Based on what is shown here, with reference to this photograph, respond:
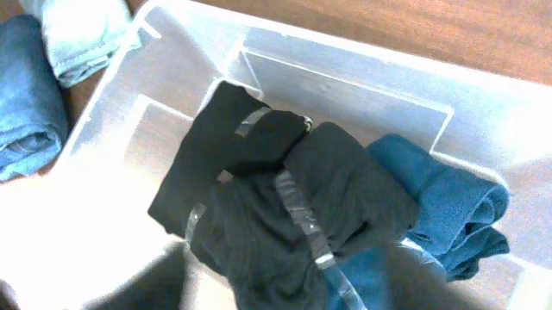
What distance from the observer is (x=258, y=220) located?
231 millimetres

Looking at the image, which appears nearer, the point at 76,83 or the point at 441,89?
the point at 441,89

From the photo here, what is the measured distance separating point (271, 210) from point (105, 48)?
391 mm

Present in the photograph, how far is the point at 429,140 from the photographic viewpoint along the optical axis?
0.888 ft

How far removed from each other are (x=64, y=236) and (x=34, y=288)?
0.269 feet

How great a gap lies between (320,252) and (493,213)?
122 mm

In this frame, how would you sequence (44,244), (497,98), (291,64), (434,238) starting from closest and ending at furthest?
1. (497,98)
2. (434,238)
3. (291,64)
4. (44,244)

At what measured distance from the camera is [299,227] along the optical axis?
0.221 metres

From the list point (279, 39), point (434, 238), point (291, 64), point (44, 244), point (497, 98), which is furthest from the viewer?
point (44, 244)

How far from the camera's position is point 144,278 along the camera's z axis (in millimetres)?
67

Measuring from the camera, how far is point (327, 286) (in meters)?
0.219

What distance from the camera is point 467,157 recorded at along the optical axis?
270 mm

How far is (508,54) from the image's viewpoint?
0.979 feet

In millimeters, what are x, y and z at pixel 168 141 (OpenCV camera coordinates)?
(-148, -17, 394)

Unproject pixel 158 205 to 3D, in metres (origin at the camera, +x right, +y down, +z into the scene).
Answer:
(-0.129, 0.058, 0.313)

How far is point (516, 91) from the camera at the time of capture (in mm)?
165

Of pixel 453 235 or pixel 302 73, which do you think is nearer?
pixel 453 235

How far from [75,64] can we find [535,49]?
1.959 ft

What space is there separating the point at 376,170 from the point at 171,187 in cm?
21.2

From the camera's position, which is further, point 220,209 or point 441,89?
point 220,209

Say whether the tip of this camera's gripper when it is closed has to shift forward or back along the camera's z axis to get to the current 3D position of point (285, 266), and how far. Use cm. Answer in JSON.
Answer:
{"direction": "forward", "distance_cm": 12.2}

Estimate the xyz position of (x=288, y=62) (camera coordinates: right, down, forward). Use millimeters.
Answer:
(14, -86, 261)

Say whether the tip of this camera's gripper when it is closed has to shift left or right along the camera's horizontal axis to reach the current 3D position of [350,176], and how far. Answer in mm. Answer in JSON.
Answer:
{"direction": "right", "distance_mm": 60}

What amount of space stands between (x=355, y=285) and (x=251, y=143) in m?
0.154

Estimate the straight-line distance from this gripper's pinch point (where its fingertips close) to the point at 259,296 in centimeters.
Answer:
13.9

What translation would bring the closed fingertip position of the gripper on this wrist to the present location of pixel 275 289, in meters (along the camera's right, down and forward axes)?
(0.002, 0.069, 0.117)

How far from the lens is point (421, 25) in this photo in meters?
0.332
